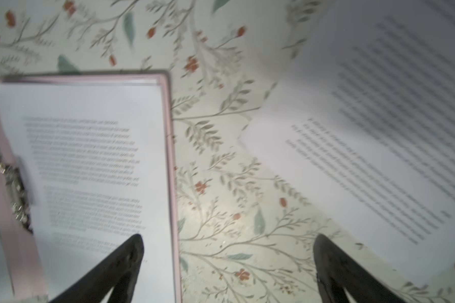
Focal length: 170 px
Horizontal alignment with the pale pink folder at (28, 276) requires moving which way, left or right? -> left
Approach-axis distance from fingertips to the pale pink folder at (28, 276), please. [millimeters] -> 98 mm
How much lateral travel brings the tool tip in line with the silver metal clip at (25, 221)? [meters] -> 0.285 m left
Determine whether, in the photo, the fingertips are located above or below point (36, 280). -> above
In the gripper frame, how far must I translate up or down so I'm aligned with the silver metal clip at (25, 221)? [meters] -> 0.109 m down
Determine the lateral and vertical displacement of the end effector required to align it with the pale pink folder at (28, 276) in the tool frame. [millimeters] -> 320 mm left; 212 mm down
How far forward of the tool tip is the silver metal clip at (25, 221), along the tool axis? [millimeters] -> 112 mm
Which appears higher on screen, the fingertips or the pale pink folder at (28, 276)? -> the fingertips
